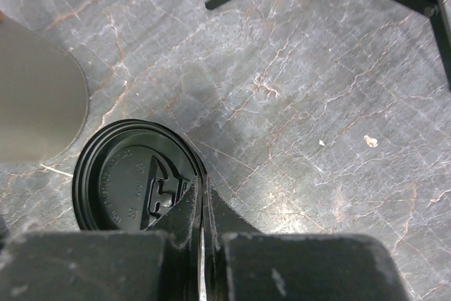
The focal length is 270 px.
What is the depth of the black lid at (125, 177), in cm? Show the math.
Actual size: about 8.9 cm
Edge pixels: (79, 225), (172, 131)
Apparent size = sqrt((172 - 79)^2 + (225 - 131)^2) = 132 px
Depth = focal length * actual size / apparent size = 270 * 8.9 / 132 = 18.2 cm
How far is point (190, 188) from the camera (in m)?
0.12
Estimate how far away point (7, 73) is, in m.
0.15
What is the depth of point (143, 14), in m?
0.22
